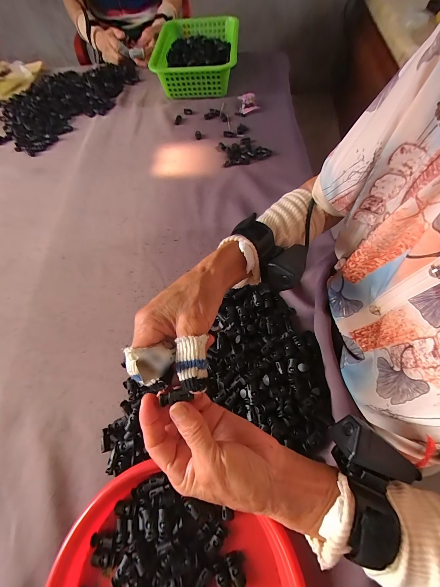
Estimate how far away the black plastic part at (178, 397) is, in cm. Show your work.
Edges: (158, 402), (193, 394)
Actual size ≈ 2.8 cm
Apparent size = √((193 - 158)² + (402 - 394)²) = 36 px
Focal length ≈ 240 px
Depth = focal length × actual size / apparent size = 240 × 2.8 / 36 = 18.7 cm
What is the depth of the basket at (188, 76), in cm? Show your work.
Edges: (148, 61), (237, 61)
Actual size ≈ 25.3 cm
Apparent size = 237 - 148 = 89 px
Depth = focal length × actual size / apparent size = 240 × 25.3 / 89 = 68.2 cm
